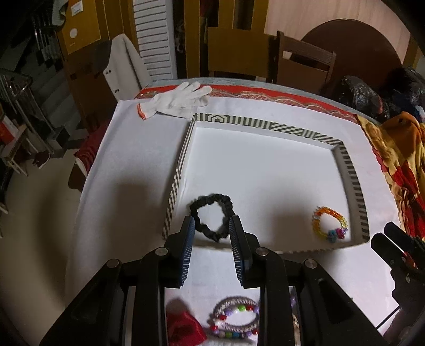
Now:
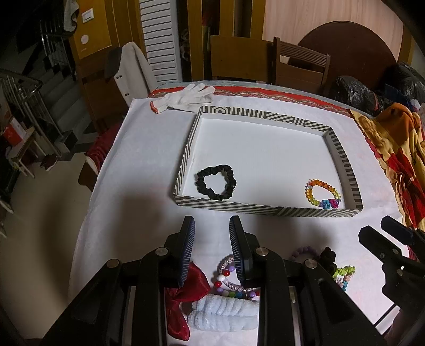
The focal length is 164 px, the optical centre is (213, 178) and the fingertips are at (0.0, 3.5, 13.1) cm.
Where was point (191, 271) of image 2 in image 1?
[188, 321]
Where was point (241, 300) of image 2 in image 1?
[238, 343]
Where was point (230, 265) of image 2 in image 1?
[227, 309]
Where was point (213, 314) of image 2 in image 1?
out of view
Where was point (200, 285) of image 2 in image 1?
[197, 334]
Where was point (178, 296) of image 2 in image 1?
[174, 340]
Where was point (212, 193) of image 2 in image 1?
[207, 230]
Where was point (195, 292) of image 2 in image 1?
[192, 339]
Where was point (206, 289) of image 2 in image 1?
[202, 338]
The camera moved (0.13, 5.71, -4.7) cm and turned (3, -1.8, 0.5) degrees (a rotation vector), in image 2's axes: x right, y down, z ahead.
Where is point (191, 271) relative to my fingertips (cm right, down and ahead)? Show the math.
In image 1: (188, 321)
Lens distortion: too large to triangulate
Estimated depth ≈ 17.0 cm
Right of the camera ≈ -2.5 cm
Down from the camera ≈ 11.0 cm
From the fingertips = (right, down, depth) − fingertips = (-2.5, 11.0, 17.0) − (0.0, 3.5, 13.1) = (-2.5, 7.5, 3.9) cm
Would the fingertips close on that exact spot? no
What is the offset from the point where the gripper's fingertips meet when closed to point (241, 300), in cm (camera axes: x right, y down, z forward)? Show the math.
In image 1: (238, 343)
Lens distortion: too large to triangulate
Estimated depth ≈ 14.8 cm
Right of the camera ≈ 3.3 cm
Down from the camera ≈ 14.1 cm
From the fingertips = (right, down, depth) − fingertips = (3.3, 14.1, 14.8) − (0.0, 3.5, 13.1) = (3.3, 10.6, 1.7) cm
Would the fingertips close on that exact spot? no
